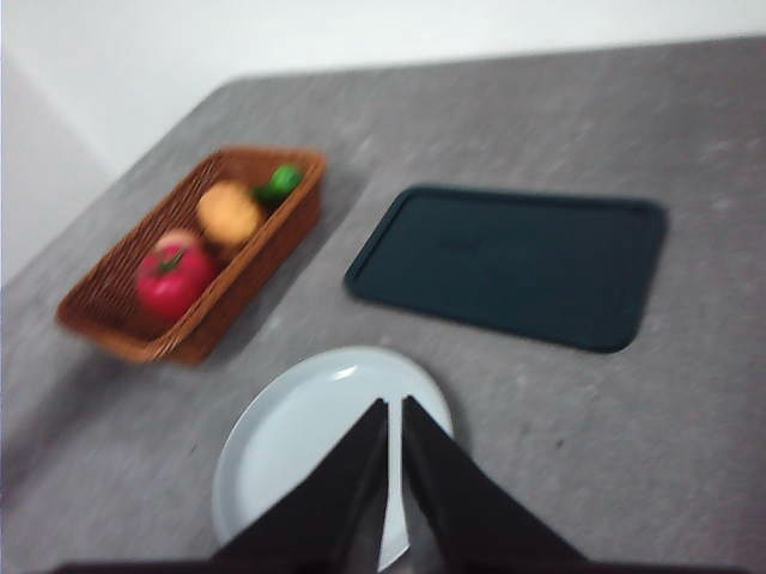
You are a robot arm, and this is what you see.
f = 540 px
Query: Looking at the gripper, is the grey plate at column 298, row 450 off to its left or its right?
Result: left
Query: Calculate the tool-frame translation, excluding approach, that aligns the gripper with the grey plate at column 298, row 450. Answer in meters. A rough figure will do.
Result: 0.07 to the left; 0.20 down
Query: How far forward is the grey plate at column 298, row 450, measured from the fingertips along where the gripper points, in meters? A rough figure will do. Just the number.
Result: 0.24
